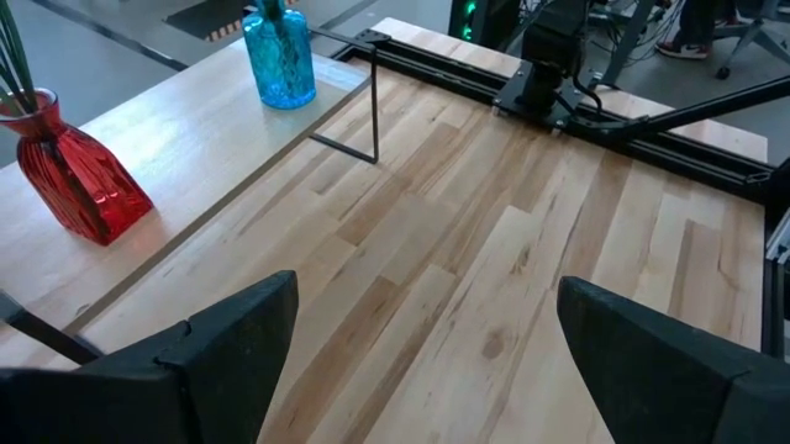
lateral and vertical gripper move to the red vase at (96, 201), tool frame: 240 mm to the left, then 30 mm down
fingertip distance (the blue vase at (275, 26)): 370 mm
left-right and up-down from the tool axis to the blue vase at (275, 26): 129 mm to the left, then 105 mm up
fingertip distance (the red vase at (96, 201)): 308 mm
